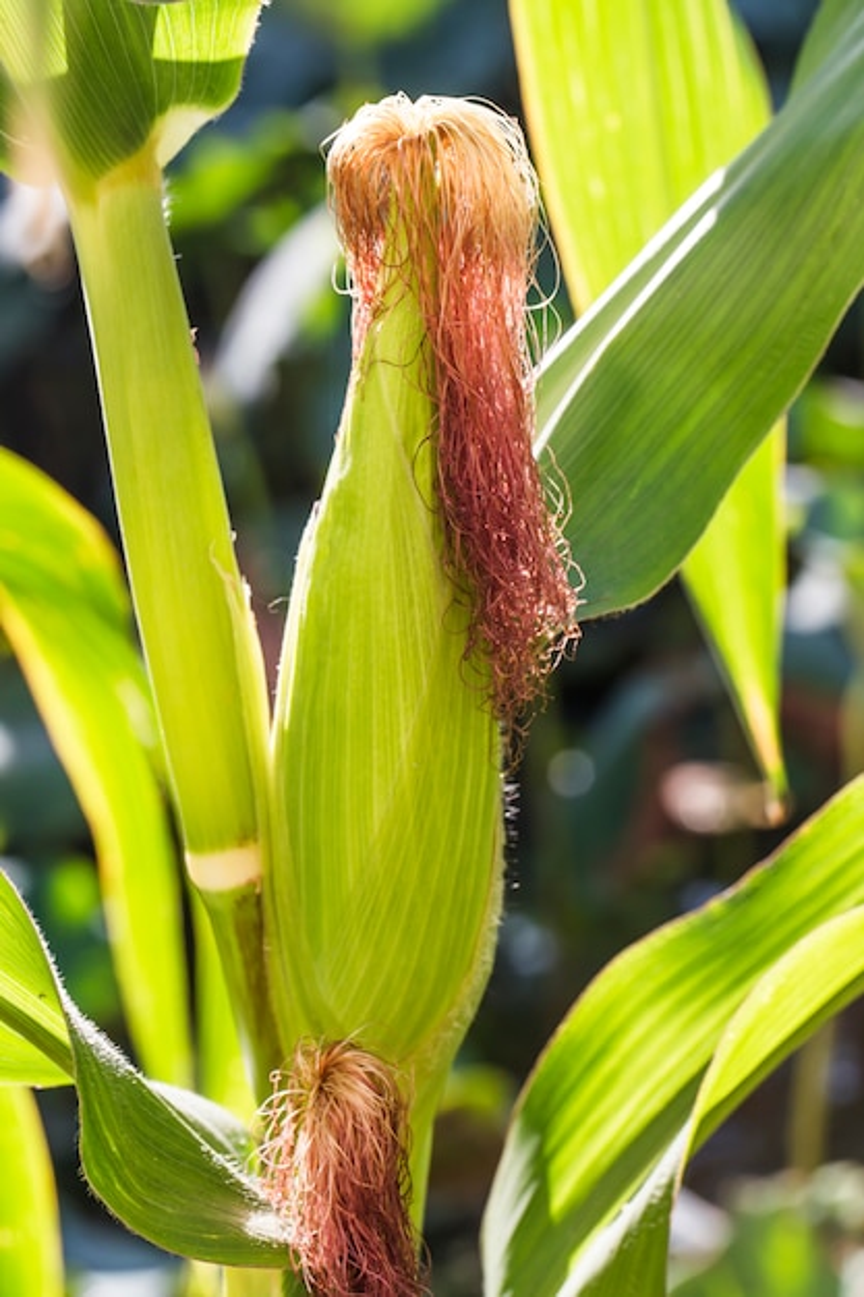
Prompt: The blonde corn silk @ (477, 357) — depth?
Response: That's 0.591 m.

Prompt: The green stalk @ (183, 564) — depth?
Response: That's 0.597 m.

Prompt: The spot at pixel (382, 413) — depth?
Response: That's 0.585 m.

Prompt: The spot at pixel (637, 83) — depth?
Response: That's 0.765 m.

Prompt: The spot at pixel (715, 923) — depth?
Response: That's 0.694 m.

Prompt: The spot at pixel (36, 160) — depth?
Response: That's 0.595 m.

